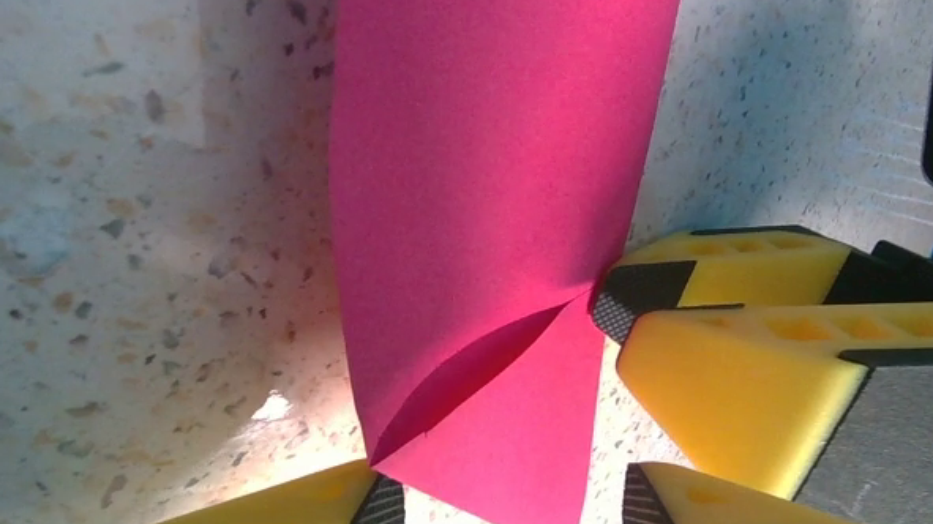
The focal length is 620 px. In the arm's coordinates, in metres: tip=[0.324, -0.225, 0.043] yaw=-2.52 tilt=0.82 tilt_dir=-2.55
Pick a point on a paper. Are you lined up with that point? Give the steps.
Paper: at (507, 18)
Spot straight below the gripper: (405, 406)
Gap right in the image ≈ 0.028 m
Gap up in the image ≈ 0.063 m
Image right, in the arm's axes = (cos(yaw), sin(yaw)) = (cos(-2.52), sin(-2.52)) = (-0.813, -0.582)
Image up, in the arm's axes = (-sin(yaw), cos(yaw)) = (0.582, -0.813)
Move = gap right × image right + gap up × image up = 0.028 × (-0.813, -0.582) + 0.063 × (0.582, -0.813) = (0.014, -0.068) m
Target = tip + move = (0.324, -0.225) + (0.014, -0.068) = (0.338, -0.293) m
Distance to move = √(0.014² + (-0.068)²) = 0.069 m
Lined up (within 0.02 m)? 0.069 ≥ 0.02, so no
